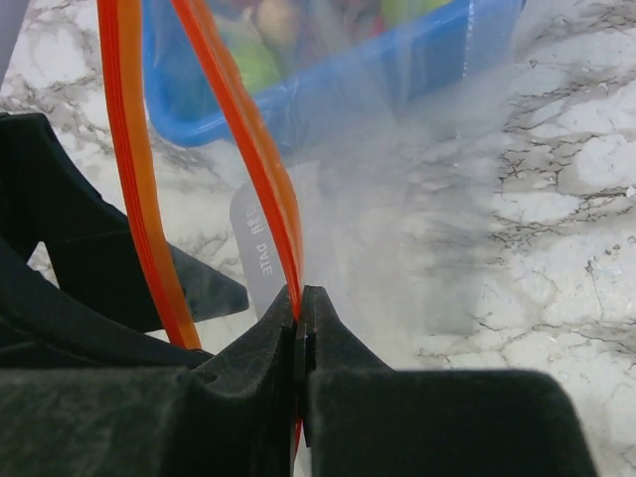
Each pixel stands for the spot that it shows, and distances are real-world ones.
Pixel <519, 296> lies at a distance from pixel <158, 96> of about 0.31 metres.
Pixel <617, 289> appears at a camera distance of 0.31 metres.
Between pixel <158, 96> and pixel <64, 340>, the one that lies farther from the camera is pixel <158, 96>.
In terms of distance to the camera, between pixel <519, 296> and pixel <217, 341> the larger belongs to pixel <217, 341>.
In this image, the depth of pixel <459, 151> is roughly 0.37 metres.
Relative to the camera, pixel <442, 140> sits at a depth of 0.37 metres.
